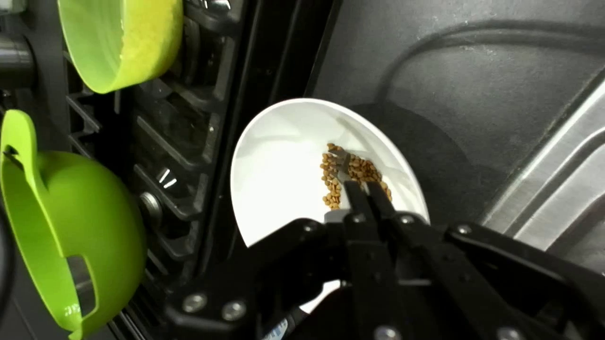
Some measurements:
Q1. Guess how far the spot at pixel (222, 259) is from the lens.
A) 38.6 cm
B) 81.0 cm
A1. A)

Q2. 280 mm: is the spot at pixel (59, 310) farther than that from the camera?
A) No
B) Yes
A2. B)

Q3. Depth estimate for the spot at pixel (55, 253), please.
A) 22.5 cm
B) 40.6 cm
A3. B)

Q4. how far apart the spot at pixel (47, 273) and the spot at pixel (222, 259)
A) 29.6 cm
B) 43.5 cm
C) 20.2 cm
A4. C)

